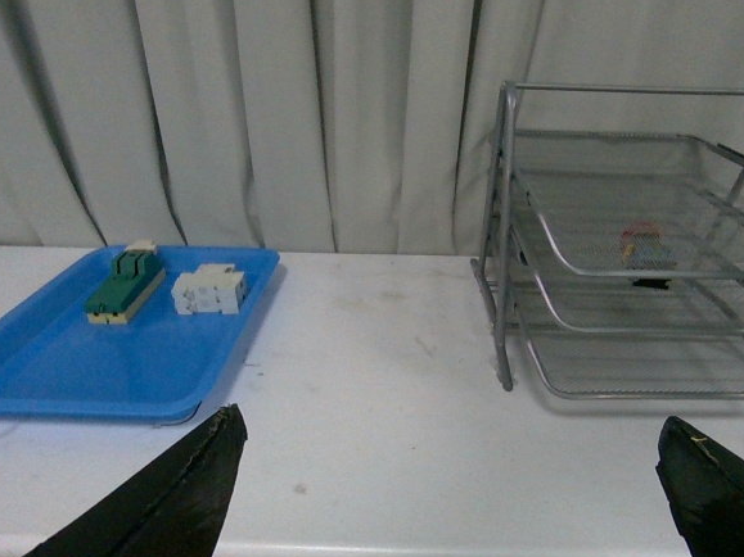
To move the green-and-cream rectangular component away from the middle of the image, do I slide it right or left?
A) left
B) right
A
If this photo were rotated 360 degrees, which side would the white terminal block at (208, 290) be on, right or left?
A) left
B) right
A
